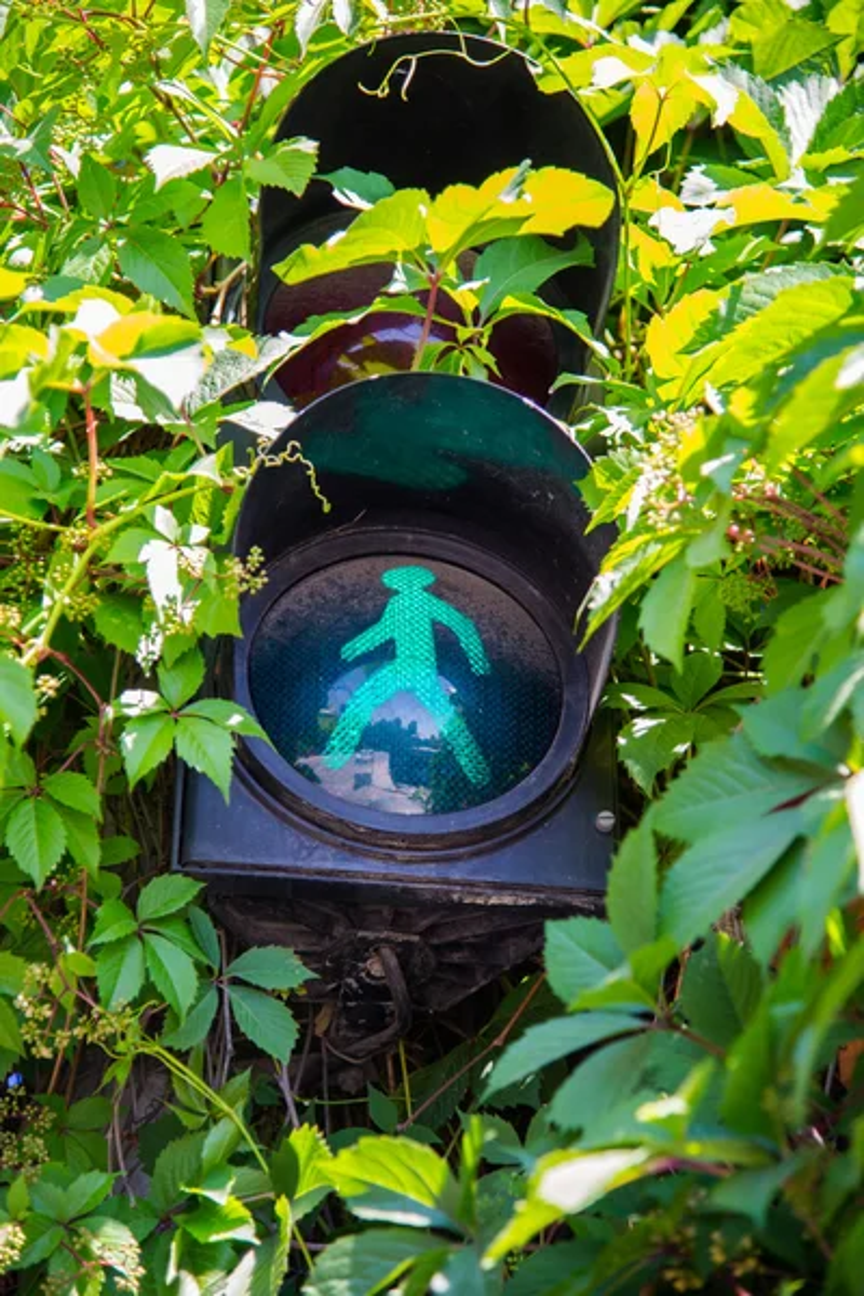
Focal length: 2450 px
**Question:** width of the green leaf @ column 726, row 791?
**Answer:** approx. 0.04 meters

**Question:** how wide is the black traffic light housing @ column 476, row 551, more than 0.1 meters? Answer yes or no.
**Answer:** yes

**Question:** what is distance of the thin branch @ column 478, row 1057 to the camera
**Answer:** approx. 1.70 meters

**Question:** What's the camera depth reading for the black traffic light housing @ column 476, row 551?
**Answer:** approx. 1.62 meters

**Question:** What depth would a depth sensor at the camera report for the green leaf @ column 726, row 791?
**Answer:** approx. 1.25 meters

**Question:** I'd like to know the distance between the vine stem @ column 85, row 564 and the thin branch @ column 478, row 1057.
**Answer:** approx. 0.45 meters

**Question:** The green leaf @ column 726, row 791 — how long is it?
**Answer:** approx. 0.09 meters

